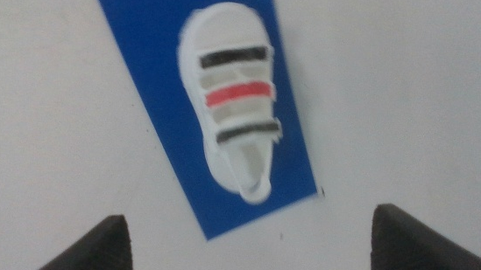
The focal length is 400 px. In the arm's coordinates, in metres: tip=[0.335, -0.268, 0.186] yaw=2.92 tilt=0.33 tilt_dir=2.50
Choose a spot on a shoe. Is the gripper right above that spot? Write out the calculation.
Shoe: at (232, 105)
Where the gripper would land: (173, 76)
Error right in the image ≈ 0.025 m
Error up in the image ≈ -0.004 m
Image right, in the arm's axes = (cos(yaw), sin(yaw)) = (cos(2.92), sin(2.92)) = (-0.976, 0.220)
Image up, in the arm's axes = (-sin(yaw), cos(yaw)) = (-0.220, -0.976)
Move = error right × image right + error up × image up = 0.025 × (-0.976, 0.220) + (-0.004) × (-0.220, -0.976) = (-0.024, 0.009) m
New position = tip + move = (0.335, -0.268) + (-0.024, 0.009) = (0.311, -0.259) m
Length of the move = √((-0.024)² + 0.009²) = 0.026 m
Lined up (within 0.02 m)? 0.026 ≥ 0.02, so no
